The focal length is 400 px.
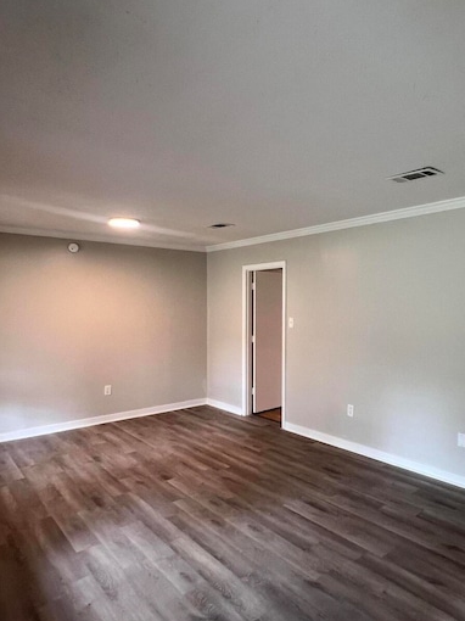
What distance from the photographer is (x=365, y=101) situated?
1774 mm

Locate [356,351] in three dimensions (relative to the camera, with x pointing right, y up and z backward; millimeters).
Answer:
(1367, -452, -4220)

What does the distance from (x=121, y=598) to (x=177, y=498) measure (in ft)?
3.78

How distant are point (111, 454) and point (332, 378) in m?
2.55

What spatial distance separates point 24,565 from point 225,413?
11.7 ft

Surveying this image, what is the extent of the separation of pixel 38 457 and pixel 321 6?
4708mm

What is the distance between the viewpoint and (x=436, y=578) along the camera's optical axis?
7.08ft

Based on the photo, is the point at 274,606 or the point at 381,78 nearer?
the point at 381,78

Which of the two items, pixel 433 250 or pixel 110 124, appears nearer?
pixel 110 124

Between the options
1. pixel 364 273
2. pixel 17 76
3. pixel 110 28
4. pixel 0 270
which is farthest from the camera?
pixel 0 270

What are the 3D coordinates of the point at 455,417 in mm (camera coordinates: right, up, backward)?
(1989, -949, -3297)

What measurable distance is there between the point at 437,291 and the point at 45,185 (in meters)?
3.36

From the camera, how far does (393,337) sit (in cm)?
383

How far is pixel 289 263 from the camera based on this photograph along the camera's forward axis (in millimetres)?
5061

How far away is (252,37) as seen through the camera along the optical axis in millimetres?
1413

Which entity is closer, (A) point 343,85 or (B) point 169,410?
(A) point 343,85

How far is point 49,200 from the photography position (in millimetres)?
3803

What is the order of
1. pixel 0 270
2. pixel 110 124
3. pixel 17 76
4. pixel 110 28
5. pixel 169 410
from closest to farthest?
pixel 110 28, pixel 17 76, pixel 110 124, pixel 0 270, pixel 169 410

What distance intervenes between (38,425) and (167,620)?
382 cm

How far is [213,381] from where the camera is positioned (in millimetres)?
6472

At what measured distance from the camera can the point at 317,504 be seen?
3120mm

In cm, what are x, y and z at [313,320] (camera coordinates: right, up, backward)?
(101, -14, -475)

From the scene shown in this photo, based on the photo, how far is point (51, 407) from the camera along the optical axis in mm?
5376
